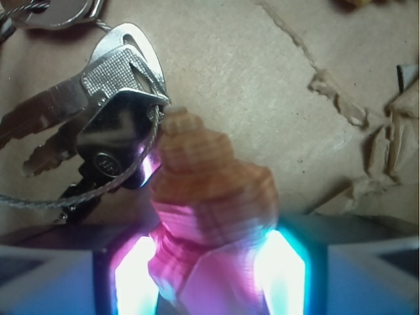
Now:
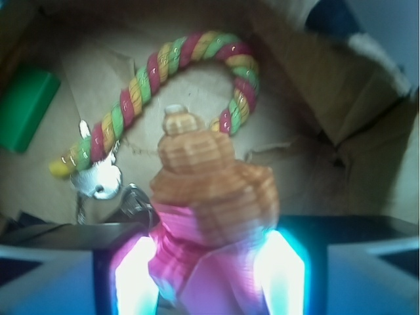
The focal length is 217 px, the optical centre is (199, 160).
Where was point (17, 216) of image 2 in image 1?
out of view
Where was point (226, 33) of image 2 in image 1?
out of view
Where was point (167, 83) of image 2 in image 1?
out of view
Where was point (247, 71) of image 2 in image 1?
out of view
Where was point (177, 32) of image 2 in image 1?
out of view
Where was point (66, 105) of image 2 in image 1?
out of view
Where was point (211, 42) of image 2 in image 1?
out of view
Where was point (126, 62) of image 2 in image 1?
out of view
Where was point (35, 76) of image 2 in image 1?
out of view
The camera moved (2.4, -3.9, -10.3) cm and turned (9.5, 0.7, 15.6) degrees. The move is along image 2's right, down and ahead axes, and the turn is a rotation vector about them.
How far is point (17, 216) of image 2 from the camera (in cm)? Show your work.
Match in image 1: out of view, so can't triangulate
Depth by eye: about 15.4 cm
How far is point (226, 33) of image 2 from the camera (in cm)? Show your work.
Match in image 1: out of view, so can't triangulate
Depth by eye: about 14.3 cm
